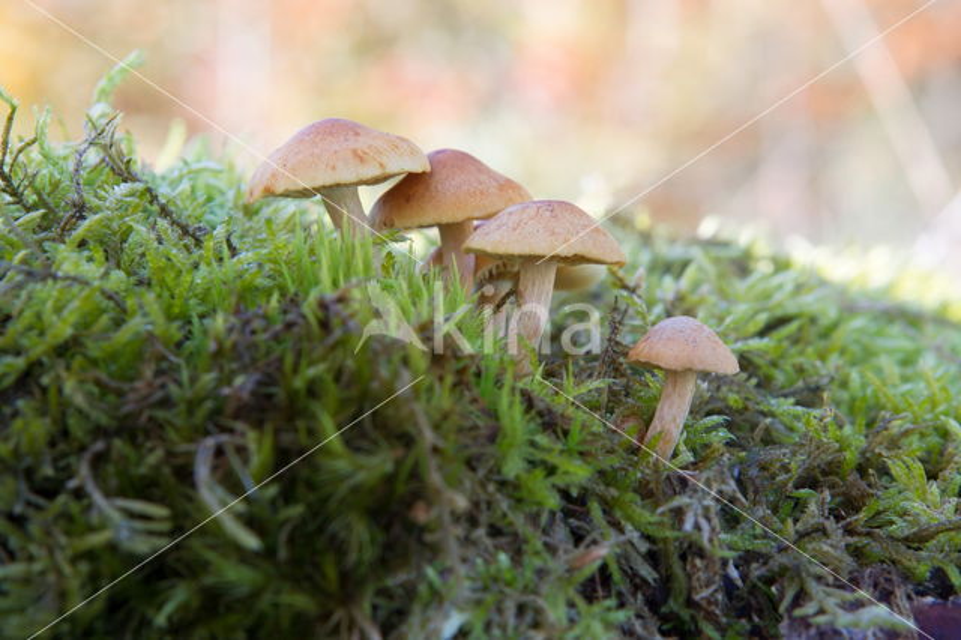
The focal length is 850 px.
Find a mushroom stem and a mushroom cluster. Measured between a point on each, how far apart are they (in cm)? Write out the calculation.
Mushroom stem: at (532, 307), depth: about 18.3 cm
Mushroom cluster: at (487, 245), depth: about 16.2 cm
Gap in the image plane: about 1.5 cm
Depth gap = 18.3 - 16.2 = 2.1 cm
Distance = sqrt(gap in the image plane^2 + depth gap^2) = sqrt(1.5^2 + 2.1^2) = 2.6 cm
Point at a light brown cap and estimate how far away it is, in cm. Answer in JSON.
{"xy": [334, 160], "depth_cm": 16.7}
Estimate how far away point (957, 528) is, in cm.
15.9
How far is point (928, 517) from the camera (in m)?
0.16
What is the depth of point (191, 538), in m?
0.12
